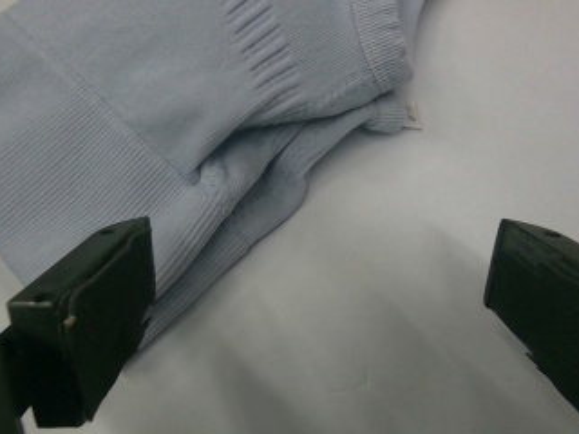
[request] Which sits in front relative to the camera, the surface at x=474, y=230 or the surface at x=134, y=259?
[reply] the surface at x=134, y=259
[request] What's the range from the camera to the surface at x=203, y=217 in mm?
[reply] approximately 128 millimeters
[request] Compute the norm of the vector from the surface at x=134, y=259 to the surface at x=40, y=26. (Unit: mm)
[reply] approximately 136 millimeters
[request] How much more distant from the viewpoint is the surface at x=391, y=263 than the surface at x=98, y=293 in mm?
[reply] approximately 65 millimeters
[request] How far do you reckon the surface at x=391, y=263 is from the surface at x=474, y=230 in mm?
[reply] approximately 33 millimeters
